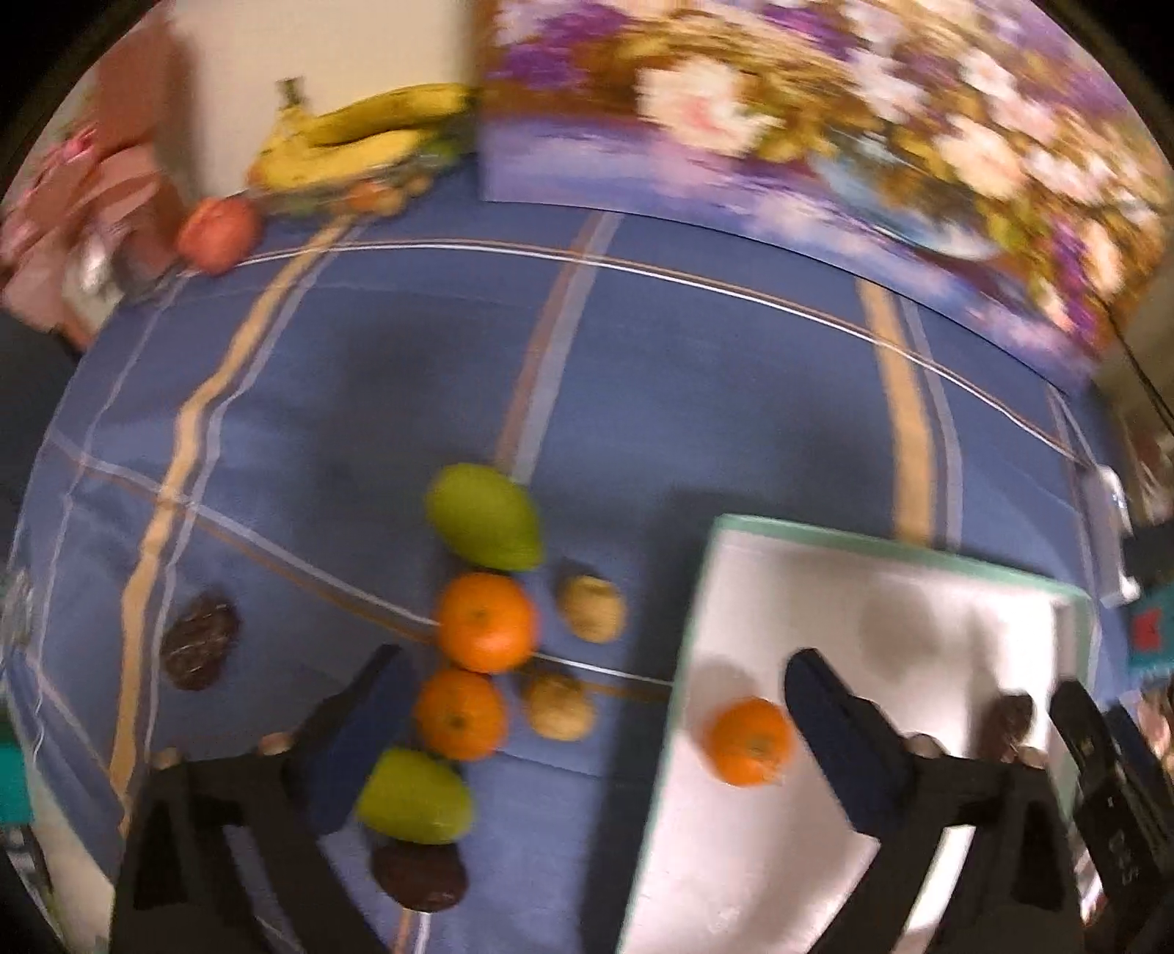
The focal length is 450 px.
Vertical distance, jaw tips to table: 4.9 cm
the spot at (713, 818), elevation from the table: 0.0 cm
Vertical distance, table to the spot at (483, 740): 1.9 cm
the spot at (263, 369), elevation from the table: 0.0 cm
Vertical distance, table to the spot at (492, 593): 2.5 cm
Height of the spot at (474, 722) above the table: 2.2 cm
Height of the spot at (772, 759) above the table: 3.0 cm
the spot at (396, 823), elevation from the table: 3.1 cm
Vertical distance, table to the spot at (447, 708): 2.5 cm
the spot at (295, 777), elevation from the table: 11.5 cm
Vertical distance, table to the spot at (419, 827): 2.9 cm
